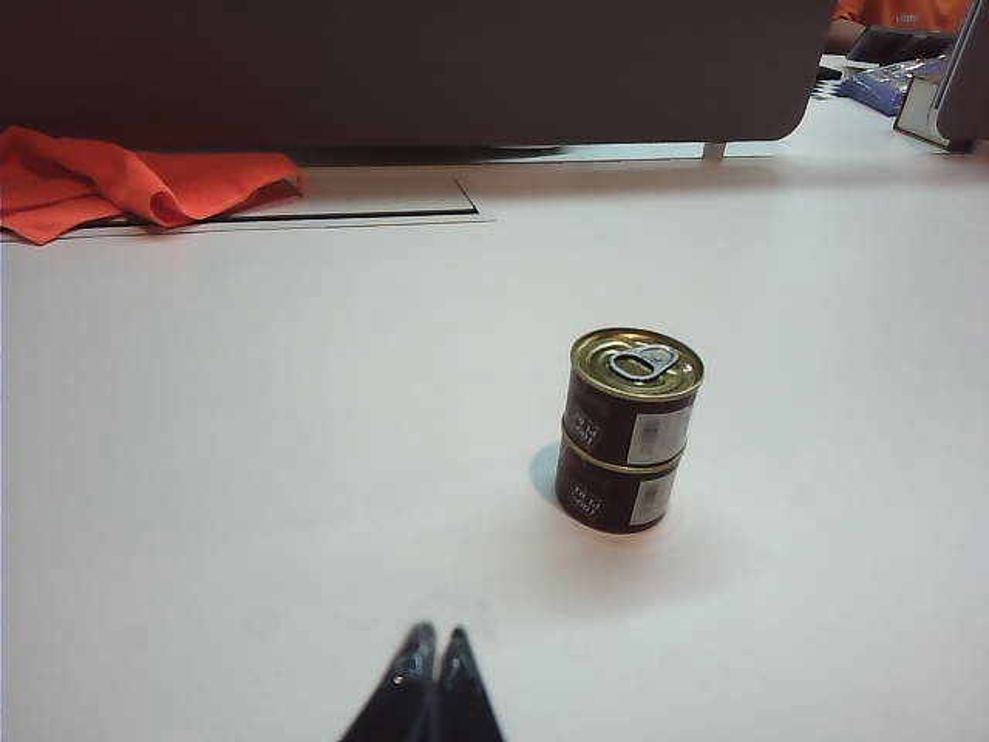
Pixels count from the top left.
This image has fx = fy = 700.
<question>Not the length, the width: how wide is the carried can @ (637, 379)? (Unit: centimetres)</question>
<answer>4.8</answer>
<question>From this vantage point, how far off is the carried can @ (637, 379)? (Unit: centimetres)</question>
<answer>27.4</answer>
